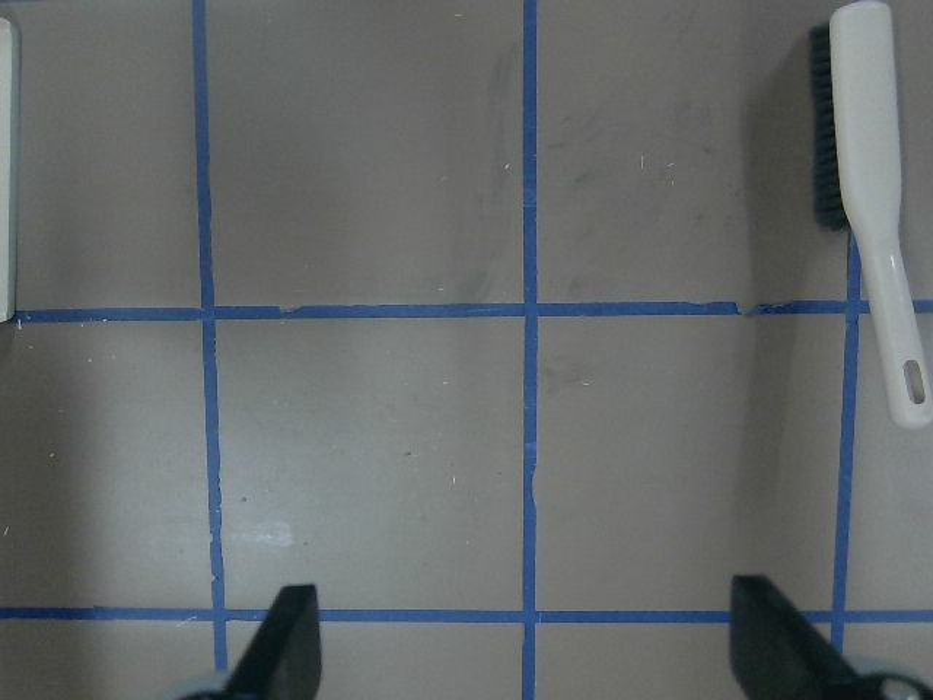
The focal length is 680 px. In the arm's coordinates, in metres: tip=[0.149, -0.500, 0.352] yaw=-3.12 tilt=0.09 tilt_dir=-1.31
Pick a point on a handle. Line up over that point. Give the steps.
Handle: at (906, 371)
Where the gripper would land: (500, 418)
Error right in the image ≈ 0.252 m
Error up in the image ≈ 0.035 m
Image right, in the arm's axes = (cos(yaw), sin(yaw)) = (cos(-3.12), sin(-3.12)) = (-1.000, -0.022)
Image up, in the arm's axes = (-sin(yaw), cos(yaw)) = (0.022, -1.000)
Move = error right × image right + error up × image up = 0.252 × (-1.000, -0.022) + 0.035 × (0.022, -1.000) = (-0.251, -0.041) m
New position = tip + move = (0.149, -0.500) + (-0.251, -0.041) = (-0.102, -0.541) m
Length of the move = √((-0.251)² + (-0.041)²) = 0.254 m
Lined up already (within 0.02 m)? 0.254 ≥ 0.02, so no
